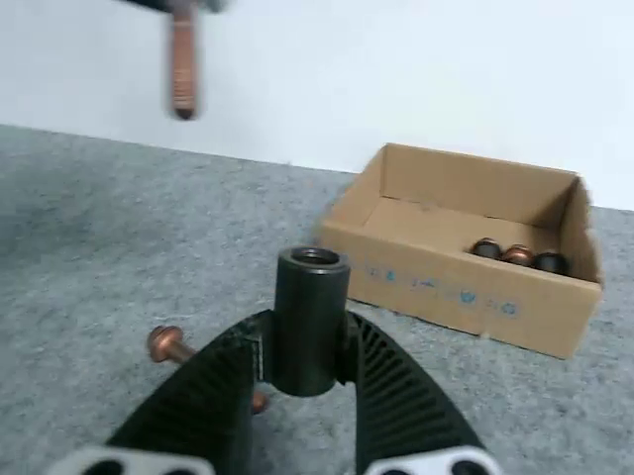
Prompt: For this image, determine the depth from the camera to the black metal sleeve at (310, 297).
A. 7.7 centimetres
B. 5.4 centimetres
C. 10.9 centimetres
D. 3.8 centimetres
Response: C. 10.9 centimetres

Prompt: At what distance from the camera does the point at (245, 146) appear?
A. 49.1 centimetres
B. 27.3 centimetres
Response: A. 49.1 centimetres

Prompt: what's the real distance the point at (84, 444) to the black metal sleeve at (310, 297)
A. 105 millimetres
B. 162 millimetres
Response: B. 162 millimetres

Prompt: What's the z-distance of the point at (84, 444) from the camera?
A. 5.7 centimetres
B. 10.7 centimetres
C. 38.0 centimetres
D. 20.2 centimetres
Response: D. 20.2 centimetres

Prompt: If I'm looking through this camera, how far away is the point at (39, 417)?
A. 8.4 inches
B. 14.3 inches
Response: A. 8.4 inches

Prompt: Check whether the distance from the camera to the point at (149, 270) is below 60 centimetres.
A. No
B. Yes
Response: B. Yes

